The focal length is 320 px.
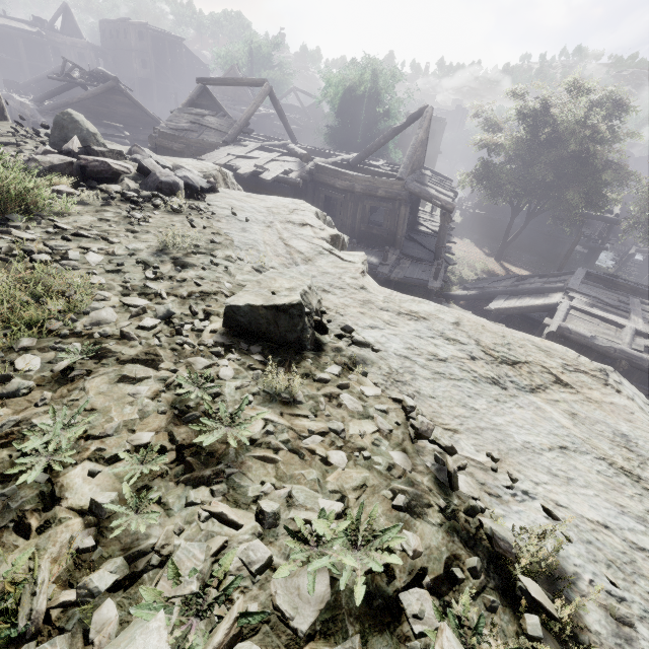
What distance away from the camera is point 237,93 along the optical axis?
3597 cm

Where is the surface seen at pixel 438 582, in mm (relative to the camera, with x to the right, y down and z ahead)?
(485, 1098, 1381)

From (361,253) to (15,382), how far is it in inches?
165

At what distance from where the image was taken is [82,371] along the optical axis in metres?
1.89

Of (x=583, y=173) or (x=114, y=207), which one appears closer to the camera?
(x=114, y=207)

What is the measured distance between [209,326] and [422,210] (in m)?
25.7

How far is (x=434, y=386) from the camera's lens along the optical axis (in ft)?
8.50

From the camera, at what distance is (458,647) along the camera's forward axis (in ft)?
3.37

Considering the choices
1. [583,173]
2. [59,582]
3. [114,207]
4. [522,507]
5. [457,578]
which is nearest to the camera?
[59,582]

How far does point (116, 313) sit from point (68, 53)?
55.1 metres

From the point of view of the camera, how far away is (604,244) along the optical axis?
1113 inches

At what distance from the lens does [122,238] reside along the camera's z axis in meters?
3.59

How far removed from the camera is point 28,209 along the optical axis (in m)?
3.87

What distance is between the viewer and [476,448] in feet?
6.95

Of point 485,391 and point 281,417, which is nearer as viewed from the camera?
point 281,417

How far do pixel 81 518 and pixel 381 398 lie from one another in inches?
71.3

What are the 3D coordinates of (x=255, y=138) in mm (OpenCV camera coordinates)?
(-4803, -12867, 22438)

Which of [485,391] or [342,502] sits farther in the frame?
[485,391]

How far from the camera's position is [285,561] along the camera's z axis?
130 cm

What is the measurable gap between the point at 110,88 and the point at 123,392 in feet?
94.6

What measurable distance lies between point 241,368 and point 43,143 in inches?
308

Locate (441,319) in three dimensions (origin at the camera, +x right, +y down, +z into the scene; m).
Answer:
(1.19, -0.05, 3.30)

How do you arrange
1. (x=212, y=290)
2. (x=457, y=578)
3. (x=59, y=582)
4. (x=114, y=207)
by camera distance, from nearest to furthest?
(x=59, y=582) < (x=457, y=578) < (x=212, y=290) < (x=114, y=207)
